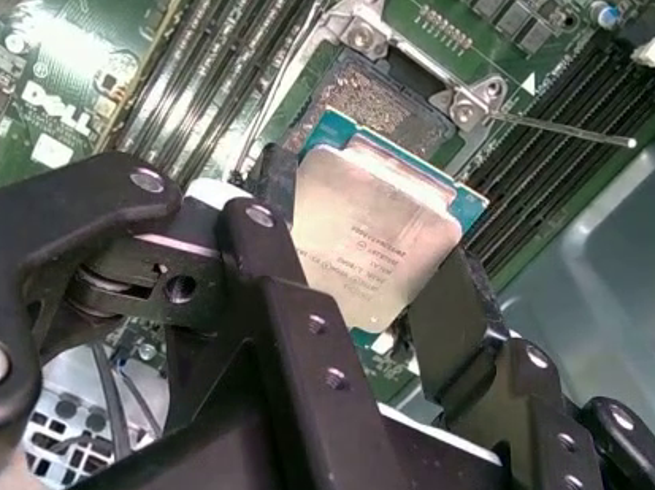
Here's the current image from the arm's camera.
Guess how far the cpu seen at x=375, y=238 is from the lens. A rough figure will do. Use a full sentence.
The estimated depth of the cpu seen at x=375, y=238 from the camera is 149 millimeters.

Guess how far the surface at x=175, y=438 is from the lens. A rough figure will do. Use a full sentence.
The estimated depth of the surface at x=175, y=438 from the camera is 68 millimeters.

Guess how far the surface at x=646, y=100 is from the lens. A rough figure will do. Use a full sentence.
The estimated depth of the surface at x=646, y=100 from the camera is 229 millimeters.

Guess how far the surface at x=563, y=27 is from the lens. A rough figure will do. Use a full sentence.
The estimated depth of the surface at x=563, y=27 from the camera is 221 millimeters.

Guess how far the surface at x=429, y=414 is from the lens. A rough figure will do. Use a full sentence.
The estimated depth of the surface at x=429, y=414 from the camera is 277 millimeters.

